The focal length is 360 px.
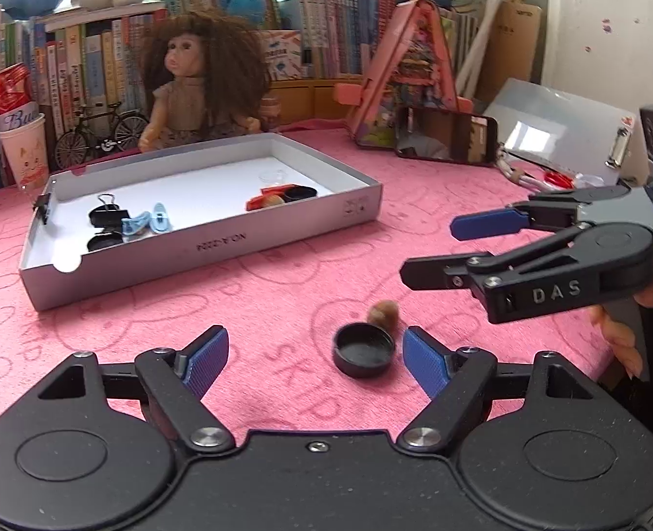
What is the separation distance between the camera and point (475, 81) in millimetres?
731

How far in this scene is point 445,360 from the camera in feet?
0.344

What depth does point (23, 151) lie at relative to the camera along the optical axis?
0.348m

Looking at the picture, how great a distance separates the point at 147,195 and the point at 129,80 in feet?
0.928

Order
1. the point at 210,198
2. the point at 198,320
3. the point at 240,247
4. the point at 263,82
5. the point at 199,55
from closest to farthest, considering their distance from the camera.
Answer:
the point at 198,320 < the point at 240,247 < the point at 210,198 < the point at 199,55 < the point at 263,82

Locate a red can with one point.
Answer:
[13,92]

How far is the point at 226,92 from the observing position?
454 mm

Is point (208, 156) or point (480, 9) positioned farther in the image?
point (480, 9)

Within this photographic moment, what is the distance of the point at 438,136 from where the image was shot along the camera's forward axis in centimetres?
50.5

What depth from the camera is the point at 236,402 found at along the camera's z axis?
6.47 inches

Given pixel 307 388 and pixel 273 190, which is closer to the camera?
pixel 307 388

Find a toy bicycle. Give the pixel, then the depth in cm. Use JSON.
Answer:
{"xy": [107, 145], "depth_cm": 48.0}

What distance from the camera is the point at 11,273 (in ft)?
0.741

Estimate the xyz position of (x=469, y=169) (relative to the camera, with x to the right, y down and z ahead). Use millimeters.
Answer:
(215, -142, 502)

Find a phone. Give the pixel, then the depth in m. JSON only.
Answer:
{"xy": [444, 133], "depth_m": 0.504}

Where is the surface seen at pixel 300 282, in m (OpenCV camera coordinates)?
(-0.018, 0.012, 0.249)

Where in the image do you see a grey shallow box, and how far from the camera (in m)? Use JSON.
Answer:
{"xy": [204, 248], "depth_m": 0.246}

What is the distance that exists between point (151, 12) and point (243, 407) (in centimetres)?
59.6

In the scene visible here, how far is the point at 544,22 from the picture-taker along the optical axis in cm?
57.0

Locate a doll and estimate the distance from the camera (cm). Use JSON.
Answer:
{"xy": [196, 82], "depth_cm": 44.8}

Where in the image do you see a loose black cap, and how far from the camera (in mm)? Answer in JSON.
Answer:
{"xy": [363, 349], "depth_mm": 191}

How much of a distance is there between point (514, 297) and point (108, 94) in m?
0.624
